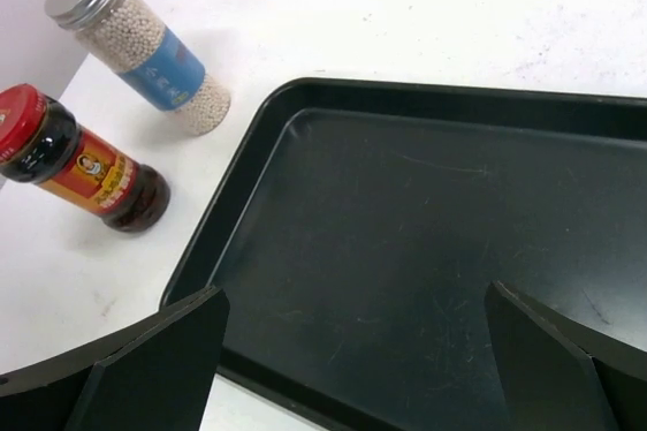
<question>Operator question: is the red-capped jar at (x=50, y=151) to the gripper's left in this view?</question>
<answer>yes</answer>
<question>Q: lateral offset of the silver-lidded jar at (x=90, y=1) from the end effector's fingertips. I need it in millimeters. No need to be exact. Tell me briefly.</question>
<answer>Approximately 191 millimetres left.</answer>
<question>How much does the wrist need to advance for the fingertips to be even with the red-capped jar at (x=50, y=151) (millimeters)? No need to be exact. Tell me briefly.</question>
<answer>About 172 millimetres along the axis.</answer>
